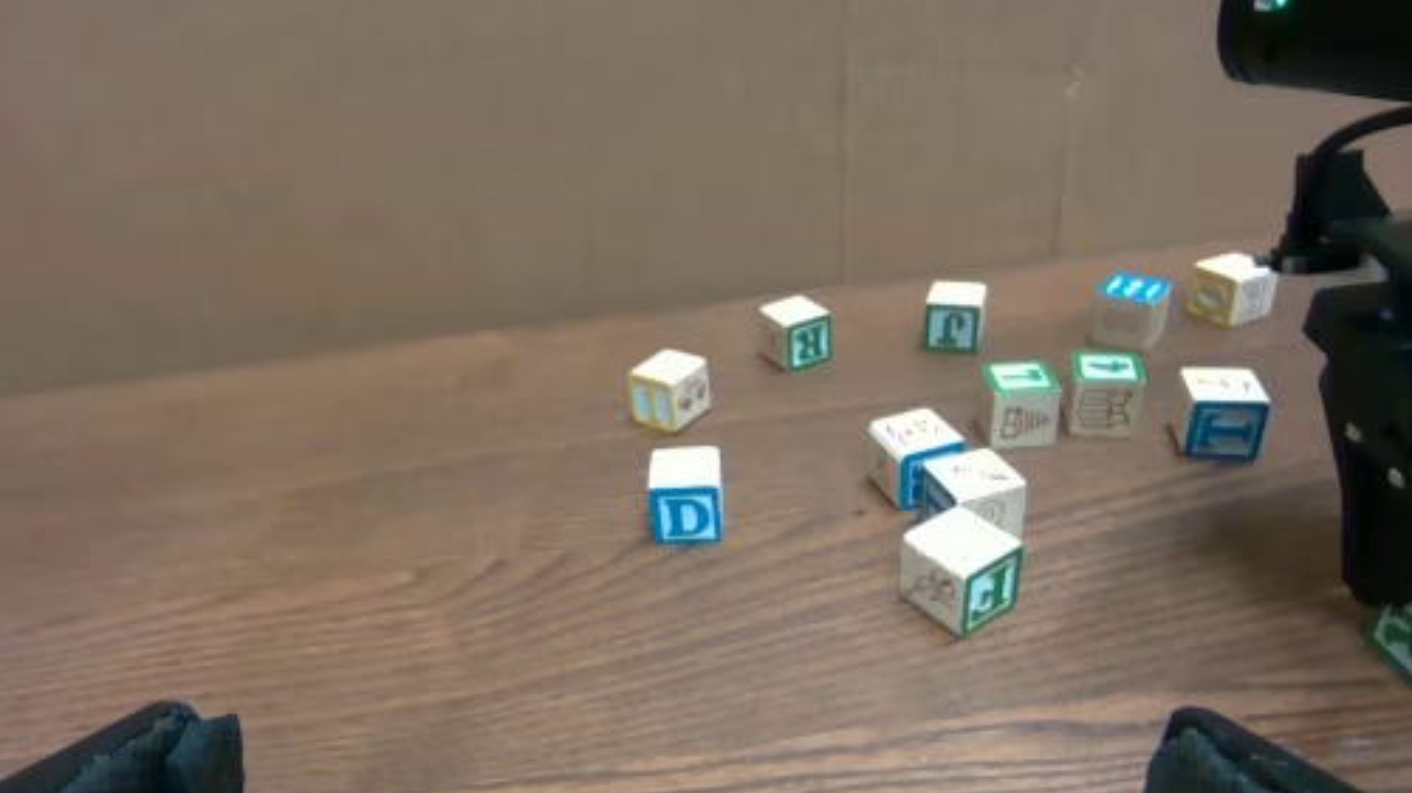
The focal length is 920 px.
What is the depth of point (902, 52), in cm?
55.7
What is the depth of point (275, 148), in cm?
57.8
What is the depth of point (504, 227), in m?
0.607
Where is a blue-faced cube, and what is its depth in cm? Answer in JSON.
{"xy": [684, 469], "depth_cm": 38.6}
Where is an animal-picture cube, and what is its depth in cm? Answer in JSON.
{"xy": [670, 385], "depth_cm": 46.0}
